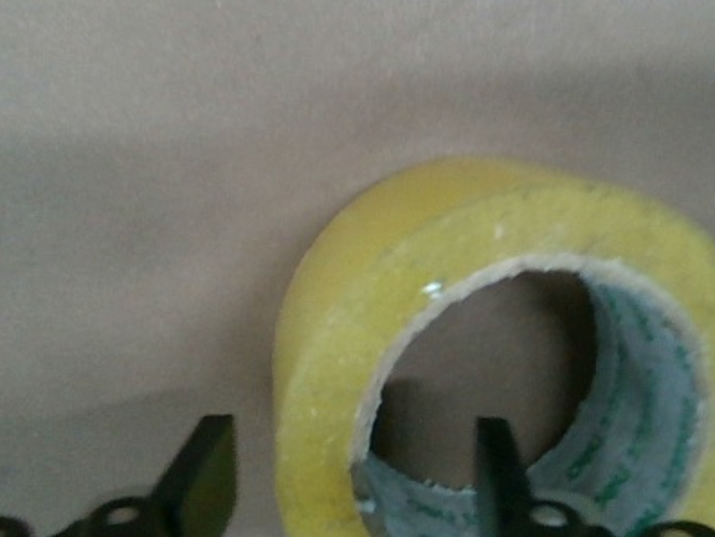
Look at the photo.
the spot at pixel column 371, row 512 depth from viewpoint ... 5.7 inches
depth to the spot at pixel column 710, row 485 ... 6.0 inches
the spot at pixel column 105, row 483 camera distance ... 7.2 inches
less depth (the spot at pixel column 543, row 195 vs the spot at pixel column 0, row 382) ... The spot at pixel column 543, row 195
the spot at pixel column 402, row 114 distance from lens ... 6.6 inches
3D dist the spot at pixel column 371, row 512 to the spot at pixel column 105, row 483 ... 3.0 inches
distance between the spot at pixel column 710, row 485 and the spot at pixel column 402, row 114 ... 4.3 inches
